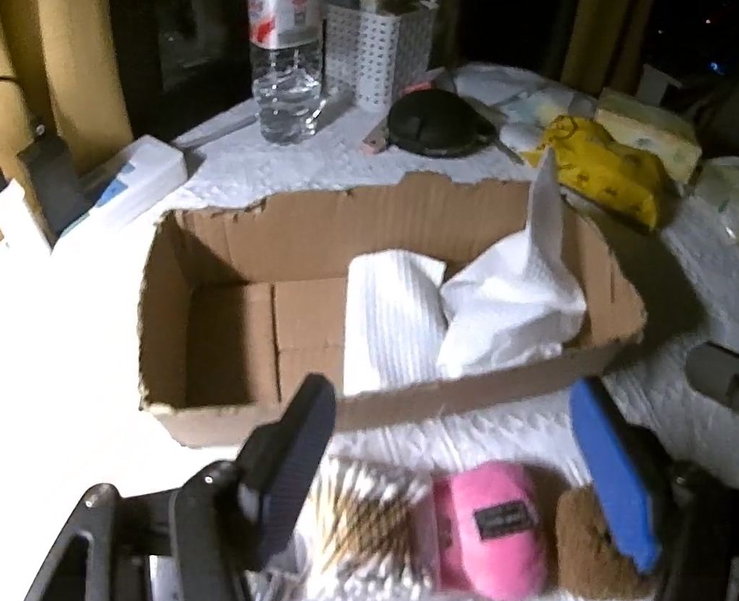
Q: At what distance from the camera does the spot at (529, 329) appear (cm)? Just the number.
A: 23.2
Q: At what distance from the camera does the cardboard box located at (235, 414) appear (cm)? Just the number.
A: 17.7
Q: At what distance from the camera does the counter located at (707, 254) appear (cm)? Just the number.
A: 34.3
Q: At what distance from the camera does the spot at (339, 141) appear (cm)? Just the number.
A: 41.9
Q: At what distance from the camera does the pink soft toy located at (496, 530) appear (cm)? Just the number.
A: 17.6
